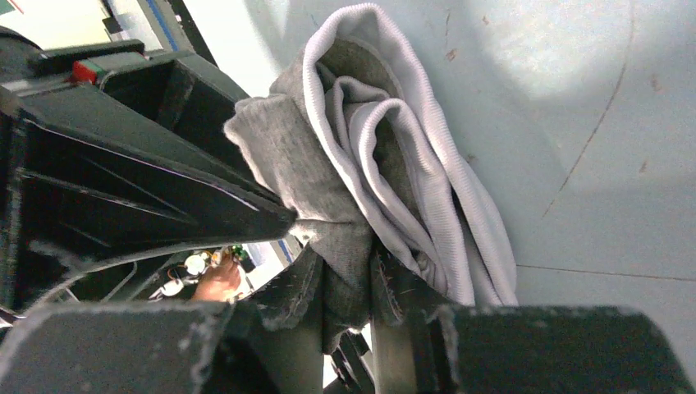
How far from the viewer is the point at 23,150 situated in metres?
0.099

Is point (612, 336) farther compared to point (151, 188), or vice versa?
point (151, 188)

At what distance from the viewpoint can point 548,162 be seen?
2.76 inches

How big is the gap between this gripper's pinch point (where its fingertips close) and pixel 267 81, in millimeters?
90

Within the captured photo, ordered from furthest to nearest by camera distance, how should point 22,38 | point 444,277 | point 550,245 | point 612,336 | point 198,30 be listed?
point 198,30 → point 22,38 → point 444,277 → point 550,245 → point 612,336

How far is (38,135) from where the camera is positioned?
0.099 metres

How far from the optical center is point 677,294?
0.202 feet

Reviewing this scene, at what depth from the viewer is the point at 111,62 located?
12.9 centimetres

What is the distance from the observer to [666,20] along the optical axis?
0.151ft

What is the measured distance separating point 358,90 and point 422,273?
0.190 ft

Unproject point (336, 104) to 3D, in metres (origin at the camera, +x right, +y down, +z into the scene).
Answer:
(-0.004, -0.028, 0.106)

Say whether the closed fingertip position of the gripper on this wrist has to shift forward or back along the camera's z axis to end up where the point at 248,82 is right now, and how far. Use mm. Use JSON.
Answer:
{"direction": "forward", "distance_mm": 54}

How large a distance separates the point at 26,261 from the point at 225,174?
0.266ft

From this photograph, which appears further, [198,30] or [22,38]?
[198,30]

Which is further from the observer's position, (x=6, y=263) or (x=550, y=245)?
(x=6, y=263)

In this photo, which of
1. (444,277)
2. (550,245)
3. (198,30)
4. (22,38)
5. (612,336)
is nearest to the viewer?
(612,336)

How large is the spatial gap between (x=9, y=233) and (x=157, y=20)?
280 mm

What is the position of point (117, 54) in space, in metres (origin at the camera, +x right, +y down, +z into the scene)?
(-0.092, -0.057, 0.138)

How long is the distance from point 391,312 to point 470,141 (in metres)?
0.044

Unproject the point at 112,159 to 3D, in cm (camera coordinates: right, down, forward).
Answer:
(-7.2, -1.2, 10.6)

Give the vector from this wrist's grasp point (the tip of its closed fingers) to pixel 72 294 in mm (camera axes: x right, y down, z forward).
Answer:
(-149, 34, 38)

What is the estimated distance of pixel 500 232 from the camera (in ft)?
0.293

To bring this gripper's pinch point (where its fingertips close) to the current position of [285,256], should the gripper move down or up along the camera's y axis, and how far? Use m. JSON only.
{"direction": "down", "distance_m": 0.042}

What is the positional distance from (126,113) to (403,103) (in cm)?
8.7

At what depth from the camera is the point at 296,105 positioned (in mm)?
112

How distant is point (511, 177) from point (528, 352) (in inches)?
2.18

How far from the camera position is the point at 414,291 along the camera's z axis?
0.276 feet
